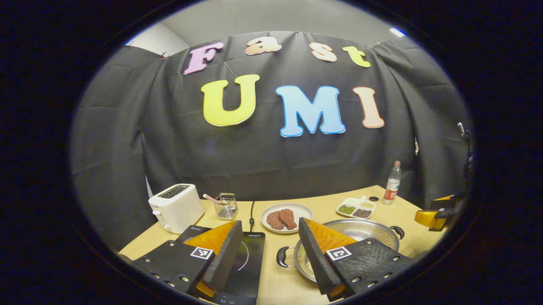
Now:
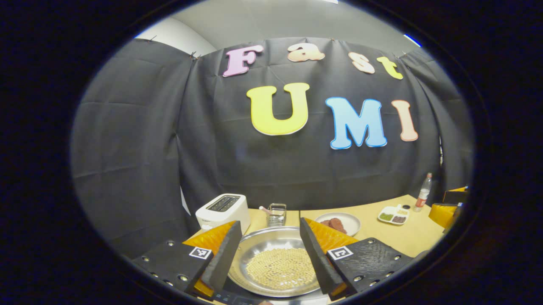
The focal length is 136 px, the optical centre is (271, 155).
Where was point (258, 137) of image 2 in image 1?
[211, 129]
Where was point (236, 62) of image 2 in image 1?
[196, 60]
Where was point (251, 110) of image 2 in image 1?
[204, 103]
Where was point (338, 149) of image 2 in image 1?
[289, 137]
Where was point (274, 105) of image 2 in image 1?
[224, 97]
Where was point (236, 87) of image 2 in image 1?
[194, 83]
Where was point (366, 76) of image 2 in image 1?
[326, 64]
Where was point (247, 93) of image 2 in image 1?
[202, 88]
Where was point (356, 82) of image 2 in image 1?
[313, 71]
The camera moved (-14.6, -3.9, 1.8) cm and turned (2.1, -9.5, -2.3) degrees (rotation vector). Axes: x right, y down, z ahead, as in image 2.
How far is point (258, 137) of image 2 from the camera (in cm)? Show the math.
In image 1: (211, 129)
Lens distortion: too large to triangulate
Depth by eye ≈ 69.9 cm
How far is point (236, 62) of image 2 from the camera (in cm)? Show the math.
In image 1: (196, 60)
Lens distortion: too large to triangulate
Depth by eye ≈ 75.6 cm
